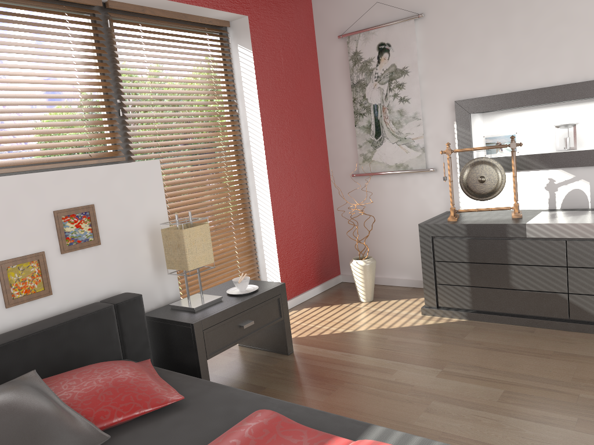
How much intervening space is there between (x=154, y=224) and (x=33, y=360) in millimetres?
935

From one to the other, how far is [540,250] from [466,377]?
91cm

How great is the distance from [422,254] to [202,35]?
6.83ft

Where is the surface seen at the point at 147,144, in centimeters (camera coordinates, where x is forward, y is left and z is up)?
(307, 89, 47)

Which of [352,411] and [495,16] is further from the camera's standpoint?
[495,16]

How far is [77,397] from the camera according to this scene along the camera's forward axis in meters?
1.75

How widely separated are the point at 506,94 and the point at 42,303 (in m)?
2.96

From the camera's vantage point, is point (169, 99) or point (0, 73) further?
point (169, 99)

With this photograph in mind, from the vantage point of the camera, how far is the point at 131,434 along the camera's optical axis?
1.70m

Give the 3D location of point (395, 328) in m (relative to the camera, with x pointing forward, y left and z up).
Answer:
(3.19, -0.61, -0.66)

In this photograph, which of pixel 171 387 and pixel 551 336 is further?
pixel 551 336

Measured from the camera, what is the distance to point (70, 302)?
2.39 metres

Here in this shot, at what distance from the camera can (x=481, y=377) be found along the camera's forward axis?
2448mm

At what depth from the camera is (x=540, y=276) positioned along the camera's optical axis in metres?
2.91

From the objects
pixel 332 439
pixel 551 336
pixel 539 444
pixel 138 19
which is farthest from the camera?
pixel 138 19

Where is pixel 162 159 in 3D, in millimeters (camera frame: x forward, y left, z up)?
(3175, 829, 392)

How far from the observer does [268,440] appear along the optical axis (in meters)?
1.50

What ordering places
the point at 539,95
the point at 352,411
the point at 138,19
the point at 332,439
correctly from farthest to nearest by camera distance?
the point at 539,95, the point at 138,19, the point at 352,411, the point at 332,439

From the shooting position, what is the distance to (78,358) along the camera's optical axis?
7.28 feet

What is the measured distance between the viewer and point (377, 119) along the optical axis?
155 inches

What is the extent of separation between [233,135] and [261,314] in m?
1.47

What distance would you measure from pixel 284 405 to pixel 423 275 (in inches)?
71.6

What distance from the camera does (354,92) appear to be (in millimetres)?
4010
